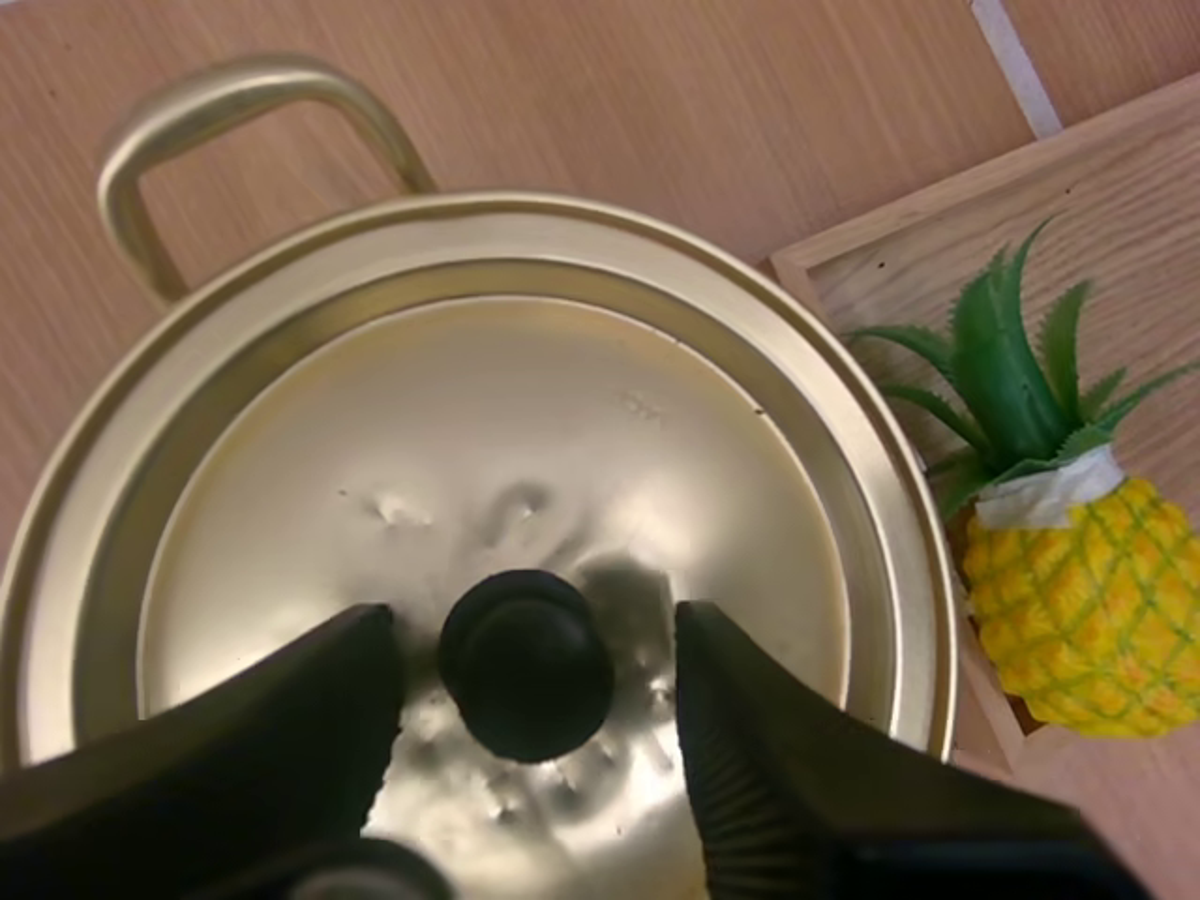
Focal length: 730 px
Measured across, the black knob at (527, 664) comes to 0.024 meters.
